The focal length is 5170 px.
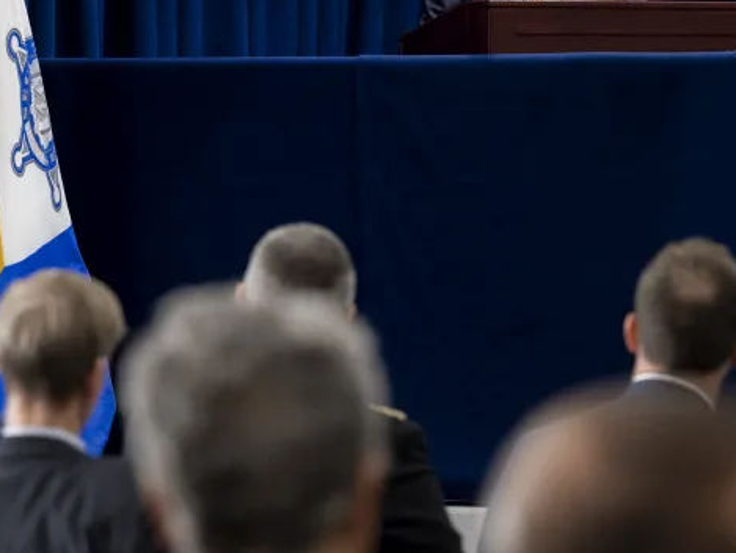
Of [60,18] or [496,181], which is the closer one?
[496,181]

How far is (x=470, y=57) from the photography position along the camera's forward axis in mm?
12580

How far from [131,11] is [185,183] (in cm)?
317

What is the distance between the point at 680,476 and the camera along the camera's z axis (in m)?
2.47

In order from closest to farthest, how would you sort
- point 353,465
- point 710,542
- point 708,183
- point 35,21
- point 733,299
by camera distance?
point 710,542
point 353,465
point 733,299
point 708,183
point 35,21

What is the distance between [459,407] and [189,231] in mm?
918

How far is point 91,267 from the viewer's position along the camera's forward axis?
45.3 ft

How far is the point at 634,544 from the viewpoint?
246cm

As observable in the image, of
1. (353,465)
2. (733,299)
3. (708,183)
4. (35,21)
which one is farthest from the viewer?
(35,21)

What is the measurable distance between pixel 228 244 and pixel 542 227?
0.97 meters

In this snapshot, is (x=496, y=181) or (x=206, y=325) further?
(x=496, y=181)

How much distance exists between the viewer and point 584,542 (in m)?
2.47

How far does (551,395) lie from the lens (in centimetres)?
1286

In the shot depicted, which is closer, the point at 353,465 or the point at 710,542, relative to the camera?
the point at 710,542

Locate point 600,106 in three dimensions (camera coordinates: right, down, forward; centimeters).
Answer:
(56, -41, 1254)

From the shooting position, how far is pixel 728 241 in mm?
12498

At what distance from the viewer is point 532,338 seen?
12.9 m

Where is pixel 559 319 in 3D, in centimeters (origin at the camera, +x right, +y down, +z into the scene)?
(47, 11, 1279)

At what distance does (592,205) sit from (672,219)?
0.73 feet

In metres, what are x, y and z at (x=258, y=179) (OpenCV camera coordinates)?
(-0.28, -0.25, 13.23)

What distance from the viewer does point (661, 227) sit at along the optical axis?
1260cm

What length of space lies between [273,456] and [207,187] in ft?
32.5

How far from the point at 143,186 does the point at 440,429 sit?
3.62 ft
